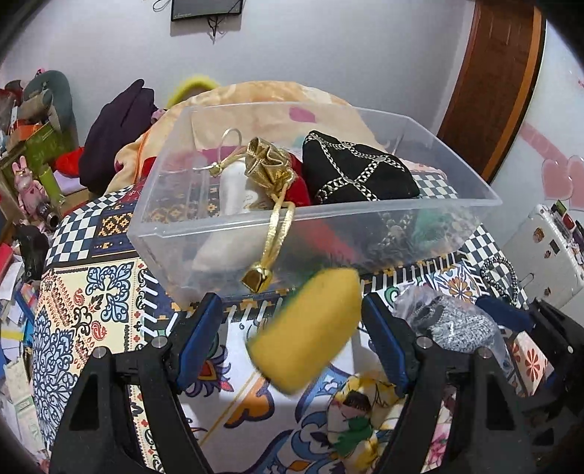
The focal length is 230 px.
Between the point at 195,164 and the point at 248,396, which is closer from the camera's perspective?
the point at 248,396

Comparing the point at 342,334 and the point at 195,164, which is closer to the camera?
the point at 342,334

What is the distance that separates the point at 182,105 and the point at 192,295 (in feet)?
2.380

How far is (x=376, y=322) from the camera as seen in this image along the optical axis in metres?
0.089

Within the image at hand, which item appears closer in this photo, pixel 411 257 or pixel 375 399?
pixel 375 399

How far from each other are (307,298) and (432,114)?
2.451 m

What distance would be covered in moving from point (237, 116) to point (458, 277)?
0.851 feet

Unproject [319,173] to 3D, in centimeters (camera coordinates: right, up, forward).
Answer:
(1.9, 4.4, 15.2)

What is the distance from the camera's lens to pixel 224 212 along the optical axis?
150 mm

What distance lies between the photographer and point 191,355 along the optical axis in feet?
0.228

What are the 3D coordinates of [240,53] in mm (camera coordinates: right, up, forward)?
(-312, 1111, 1022)

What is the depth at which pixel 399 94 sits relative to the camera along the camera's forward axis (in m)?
1.488

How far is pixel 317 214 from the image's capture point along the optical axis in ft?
0.310

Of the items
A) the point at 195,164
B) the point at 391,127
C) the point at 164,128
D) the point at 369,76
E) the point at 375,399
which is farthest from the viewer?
the point at 369,76

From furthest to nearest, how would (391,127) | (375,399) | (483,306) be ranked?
(391,127)
(483,306)
(375,399)

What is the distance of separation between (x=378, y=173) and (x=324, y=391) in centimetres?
15.5

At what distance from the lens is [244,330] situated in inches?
5.15

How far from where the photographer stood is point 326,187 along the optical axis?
0.147 meters

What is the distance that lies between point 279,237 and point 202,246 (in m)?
0.033

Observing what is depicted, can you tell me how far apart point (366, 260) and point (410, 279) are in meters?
0.052

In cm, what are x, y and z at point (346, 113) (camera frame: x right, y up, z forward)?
(5.9, 13.4, 21.6)

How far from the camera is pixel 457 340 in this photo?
0.093 meters

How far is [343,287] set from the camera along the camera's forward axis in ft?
0.368
